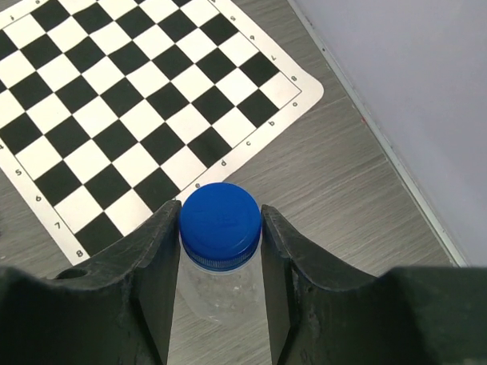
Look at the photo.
Question: Would the bottle at x=214, y=292 need a longer hook than the blue cap at x=219, y=218 to pull it in to the camera?
Answer: yes

Question: If the image is covered over from the top downward, is the bottle at x=214, y=292 hidden before the blue cap at x=219, y=218?
Answer: no

